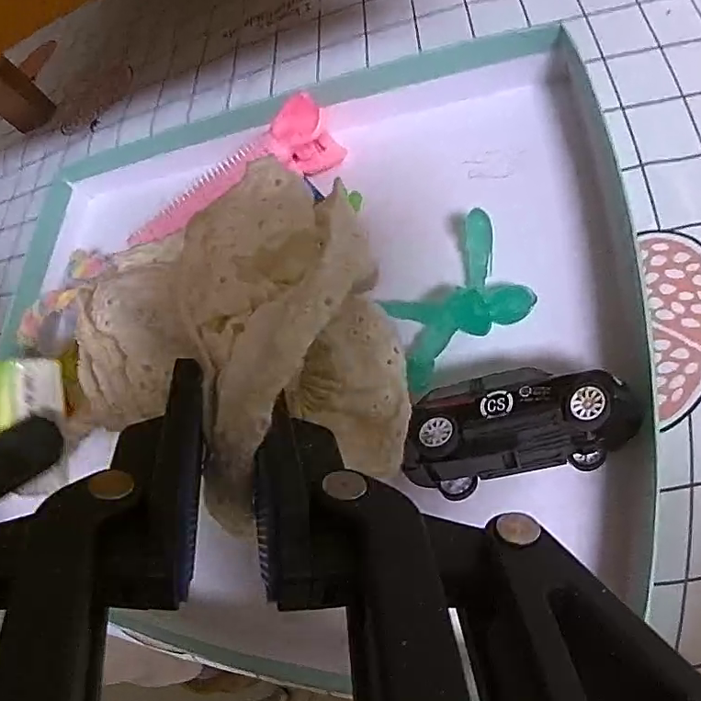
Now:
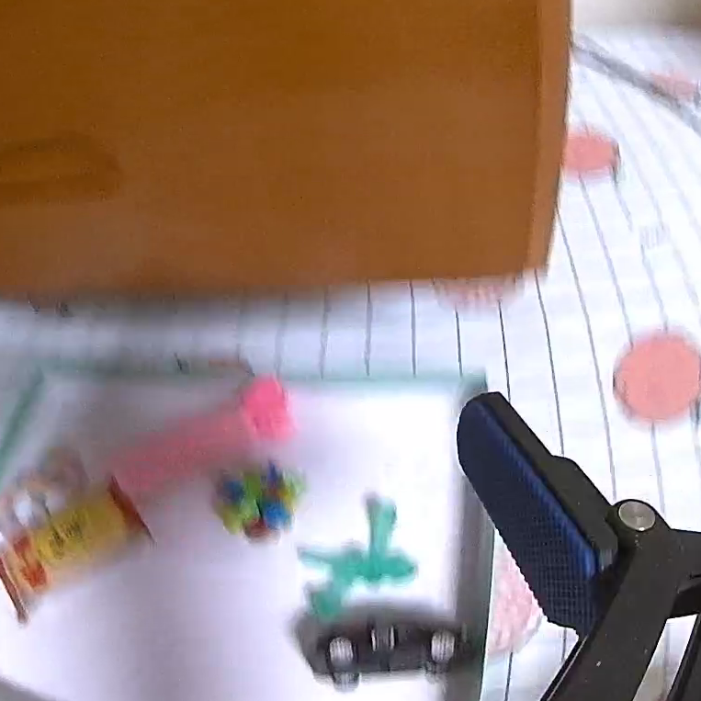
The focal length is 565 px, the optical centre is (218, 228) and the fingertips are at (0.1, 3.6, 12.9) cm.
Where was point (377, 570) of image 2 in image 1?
[479, 313]
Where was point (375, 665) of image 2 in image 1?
[495, 455]
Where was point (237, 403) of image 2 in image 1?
[271, 138]
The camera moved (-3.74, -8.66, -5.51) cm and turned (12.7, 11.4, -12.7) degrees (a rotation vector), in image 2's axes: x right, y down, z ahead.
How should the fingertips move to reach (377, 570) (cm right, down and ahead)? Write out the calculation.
Match in image 1: (479, 313)
Lens distortion: too large to triangulate
Depth ≈ 24.1 cm
Right of the camera ≈ 8.1 cm
Down from the camera ≈ 17.4 cm
Offset = (right, down, depth) - fingertips = (8.1, 17.4, 24.1) - (0.1, 3.6, 12.9) = (8.0, 13.8, 11.2) cm
Would closing now pinch that exact spot? no
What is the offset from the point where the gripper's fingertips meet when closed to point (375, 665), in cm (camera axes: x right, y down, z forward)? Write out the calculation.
Match in image 1: (495, 455)
Lens distortion: too large to triangulate
Depth ≈ 18.5 cm
Right of the camera ≈ 6.9 cm
Down from the camera ≈ 19.1 cm
Offset = (right, down, depth) - fingertips = (6.9, 19.1, 18.5) - (0.1, 3.6, 12.9) = (6.8, 15.5, 5.6) cm
Would closing now pinch that exact spot? no
